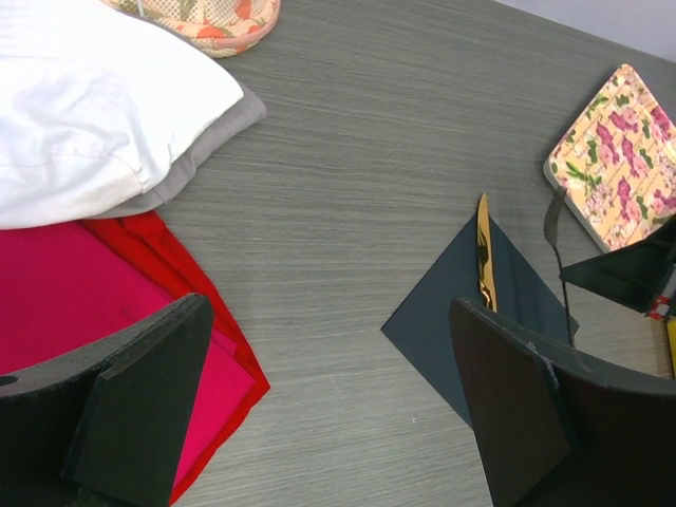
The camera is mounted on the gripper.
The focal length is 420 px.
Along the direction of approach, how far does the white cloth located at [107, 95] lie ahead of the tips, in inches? around 8.2 inches
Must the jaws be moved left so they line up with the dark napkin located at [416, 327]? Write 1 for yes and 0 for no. 0
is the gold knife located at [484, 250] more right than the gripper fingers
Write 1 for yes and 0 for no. 1
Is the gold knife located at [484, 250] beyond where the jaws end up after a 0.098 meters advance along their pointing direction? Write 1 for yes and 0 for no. 1
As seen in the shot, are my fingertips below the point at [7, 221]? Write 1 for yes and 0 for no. 1
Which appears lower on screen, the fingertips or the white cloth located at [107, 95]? the fingertips
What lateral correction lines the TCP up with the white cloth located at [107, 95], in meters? 0.169 meters to the left
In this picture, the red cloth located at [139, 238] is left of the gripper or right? left
